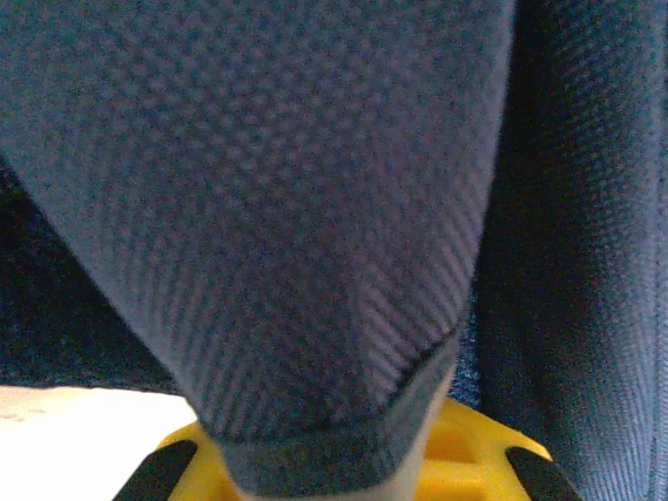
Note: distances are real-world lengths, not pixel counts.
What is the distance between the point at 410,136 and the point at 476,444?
1.75 inches

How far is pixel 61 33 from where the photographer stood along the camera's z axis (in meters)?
0.041

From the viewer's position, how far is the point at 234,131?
42 millimetres

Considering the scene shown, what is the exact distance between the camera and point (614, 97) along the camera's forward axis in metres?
0.062

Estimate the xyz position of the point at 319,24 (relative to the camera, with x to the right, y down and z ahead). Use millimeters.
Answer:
(-1, -21, 42)

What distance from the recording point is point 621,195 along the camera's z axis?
0.218 feet

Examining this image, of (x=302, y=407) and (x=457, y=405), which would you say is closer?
(x=302, y=407)

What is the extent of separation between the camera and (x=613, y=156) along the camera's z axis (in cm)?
6.5

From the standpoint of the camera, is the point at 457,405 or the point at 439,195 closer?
the point at 439,195

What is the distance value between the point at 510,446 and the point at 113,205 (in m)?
0.059

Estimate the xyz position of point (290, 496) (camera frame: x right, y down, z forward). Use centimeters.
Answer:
(-0.5, 2.7, 5.0)

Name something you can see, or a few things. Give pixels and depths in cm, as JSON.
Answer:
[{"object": "bag", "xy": [267, 208], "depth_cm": 4.4}]

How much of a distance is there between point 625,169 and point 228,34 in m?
0.058

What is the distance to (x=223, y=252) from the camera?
0.045 meters

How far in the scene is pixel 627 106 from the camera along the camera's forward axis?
0.204 ft

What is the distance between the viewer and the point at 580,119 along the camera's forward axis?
6.4cm
